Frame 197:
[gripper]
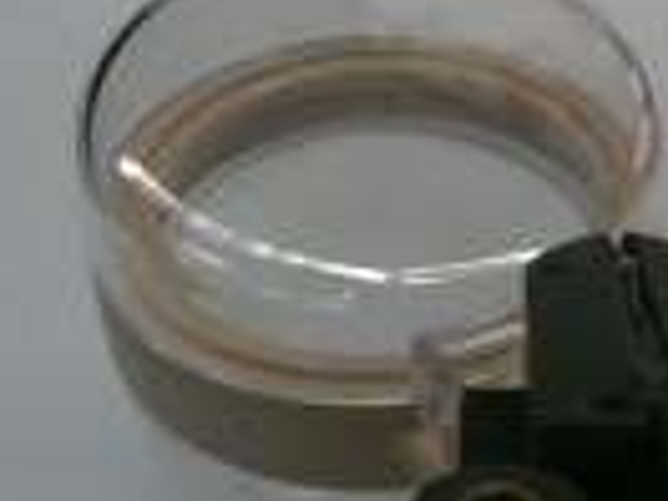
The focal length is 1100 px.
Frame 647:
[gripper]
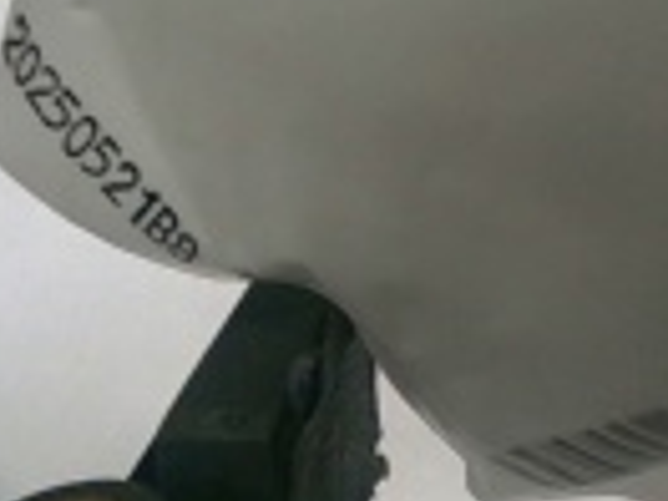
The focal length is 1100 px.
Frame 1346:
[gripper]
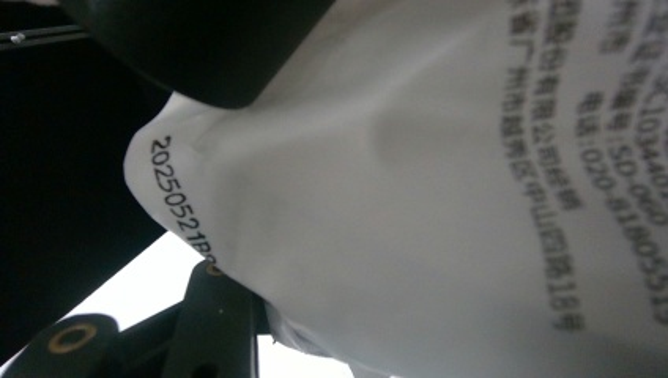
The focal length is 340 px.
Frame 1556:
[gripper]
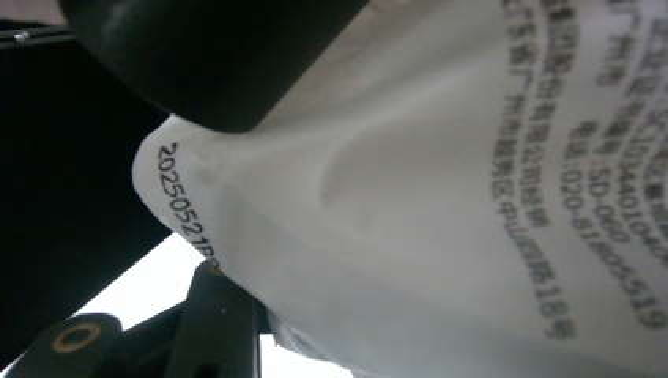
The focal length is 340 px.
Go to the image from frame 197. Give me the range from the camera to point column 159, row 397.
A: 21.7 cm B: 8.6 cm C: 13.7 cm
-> C
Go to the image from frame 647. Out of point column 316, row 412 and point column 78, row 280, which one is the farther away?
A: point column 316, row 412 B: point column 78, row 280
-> B
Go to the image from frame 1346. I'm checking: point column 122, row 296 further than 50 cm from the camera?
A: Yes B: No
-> B
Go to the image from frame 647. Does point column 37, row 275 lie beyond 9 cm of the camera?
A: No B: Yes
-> B
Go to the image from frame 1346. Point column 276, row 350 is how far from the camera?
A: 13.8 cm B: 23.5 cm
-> B
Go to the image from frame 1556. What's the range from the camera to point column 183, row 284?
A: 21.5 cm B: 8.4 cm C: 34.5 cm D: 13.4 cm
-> C
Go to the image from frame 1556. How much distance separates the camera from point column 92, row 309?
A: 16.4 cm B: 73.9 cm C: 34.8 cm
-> C
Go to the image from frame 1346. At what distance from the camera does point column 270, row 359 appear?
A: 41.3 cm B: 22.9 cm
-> B
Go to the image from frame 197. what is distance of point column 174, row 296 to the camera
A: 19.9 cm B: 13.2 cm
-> B
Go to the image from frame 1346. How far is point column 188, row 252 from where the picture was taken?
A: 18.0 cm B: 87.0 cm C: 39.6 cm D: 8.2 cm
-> C
